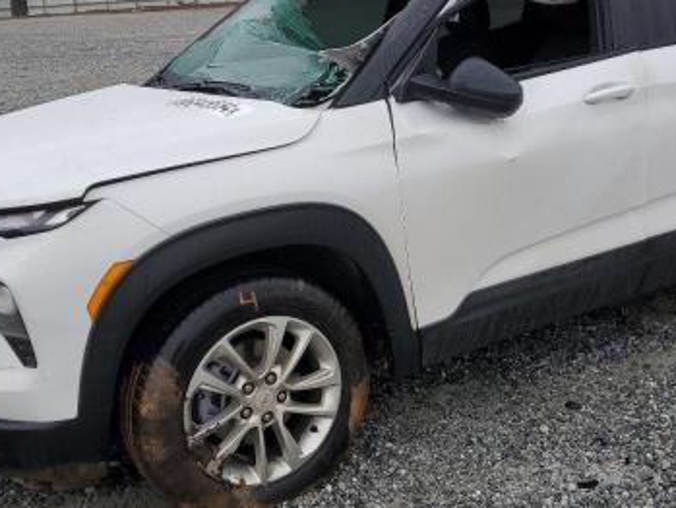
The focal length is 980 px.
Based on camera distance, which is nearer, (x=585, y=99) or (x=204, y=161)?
(x=204, y=161)

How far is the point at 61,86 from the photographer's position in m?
14.1

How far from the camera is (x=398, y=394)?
3.91 m

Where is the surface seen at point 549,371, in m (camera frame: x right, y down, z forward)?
(0.87, 0.48, 4.02)

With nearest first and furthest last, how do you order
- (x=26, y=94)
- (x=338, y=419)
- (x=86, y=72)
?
(x=338, y=419), (x=26, y=94), (x=86, y=72)

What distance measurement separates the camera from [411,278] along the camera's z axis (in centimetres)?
318

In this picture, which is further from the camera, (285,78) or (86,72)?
(86,72)

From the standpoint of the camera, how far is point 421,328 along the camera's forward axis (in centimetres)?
324

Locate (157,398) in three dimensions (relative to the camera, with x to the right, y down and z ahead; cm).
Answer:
(-51, 41, 282)

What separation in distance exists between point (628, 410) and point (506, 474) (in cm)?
67

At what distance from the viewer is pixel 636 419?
3587 mm

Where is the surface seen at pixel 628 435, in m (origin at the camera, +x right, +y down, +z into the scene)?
(1.03, 0.64, 3.48)

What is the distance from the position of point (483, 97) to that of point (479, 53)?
939 mm

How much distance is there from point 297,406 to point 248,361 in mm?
226

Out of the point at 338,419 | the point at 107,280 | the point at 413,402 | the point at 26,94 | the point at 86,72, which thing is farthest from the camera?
the point at 86,72

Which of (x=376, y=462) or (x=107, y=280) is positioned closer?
(x=107, y=280)

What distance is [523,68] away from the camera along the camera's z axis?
11.3 feet

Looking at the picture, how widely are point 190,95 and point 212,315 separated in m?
0.97

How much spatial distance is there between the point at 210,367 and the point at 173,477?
0.34 meters

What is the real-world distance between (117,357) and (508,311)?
1.37 metres

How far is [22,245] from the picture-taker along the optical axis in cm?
265

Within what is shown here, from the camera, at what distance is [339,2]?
13.1 ft

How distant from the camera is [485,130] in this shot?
3237 millimetres
